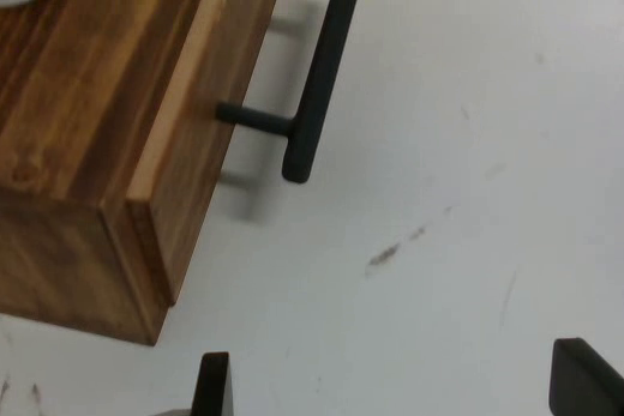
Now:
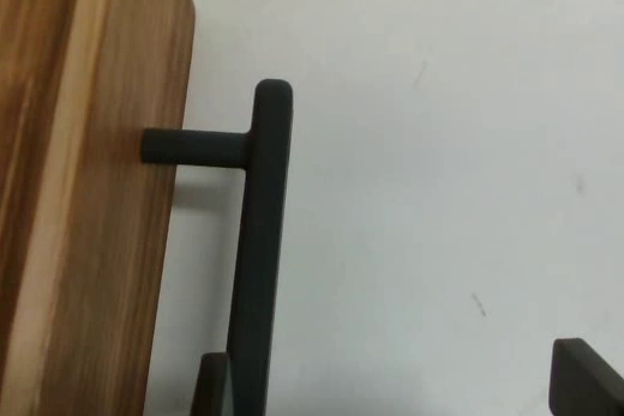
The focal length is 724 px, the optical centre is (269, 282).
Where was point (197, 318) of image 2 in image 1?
[274, 93]
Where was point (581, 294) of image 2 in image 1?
[533, 118]
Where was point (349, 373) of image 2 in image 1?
[374, 139]
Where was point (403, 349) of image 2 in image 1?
[412, 132]
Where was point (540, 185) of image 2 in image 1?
[516, 56]
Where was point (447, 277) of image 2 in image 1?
[447, 97]
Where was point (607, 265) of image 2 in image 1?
[552, 106]
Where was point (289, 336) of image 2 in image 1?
[336, 113]
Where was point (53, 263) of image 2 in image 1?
out of view
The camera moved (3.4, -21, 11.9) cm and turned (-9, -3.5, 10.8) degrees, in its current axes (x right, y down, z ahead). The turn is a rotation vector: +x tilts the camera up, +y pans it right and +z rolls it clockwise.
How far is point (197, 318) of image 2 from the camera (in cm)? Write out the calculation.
Same point in image 1: (274, 93)
Lens distortion: small
Corrected for the turn = (274, 93) rotated by (9, 3.5, -10.8) degrees = (271, -36)
Parallax in y = -36 − 318 = -354 px
Pixels from centre = -36 − 282 = -318 px
Depth = (focal length × move down − pixels from centre × move ahead) ÷ parallax = (724 × (-21) − (-318) × 11.9) ÷ (-354) = (-15204 − (-3784.2)) ÷ (-354) = -11419.8 ÷ (-354) = 32.3 cm
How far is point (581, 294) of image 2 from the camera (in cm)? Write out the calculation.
Same point in image 1: (533, 118)
Lens distortion: small
Corrected for the turn = (533, 118) rotated by (9, 3.5, -10.8) degrees = (551, -68)
Parallax in y = -68 − 294 = -362 px
Pixels from centre = -68 − 282 = -350 px
Depth = (focal length × move down − pixels from centre × move ahead) ÷ parallax = (724 × (-21) − (-350) × 11.9) ÷ (-362) = (-15204 − (-4165)) ÷ (-362) = -11039 ÷ (-362) = 30.5 cm
